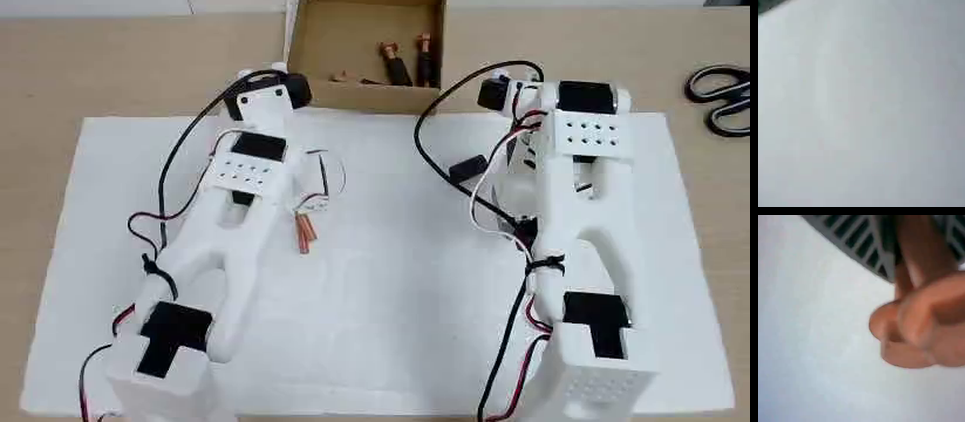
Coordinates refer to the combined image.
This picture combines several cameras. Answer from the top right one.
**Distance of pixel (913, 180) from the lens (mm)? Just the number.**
207

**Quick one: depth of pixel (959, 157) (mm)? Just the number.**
202

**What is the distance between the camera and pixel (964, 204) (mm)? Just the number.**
218

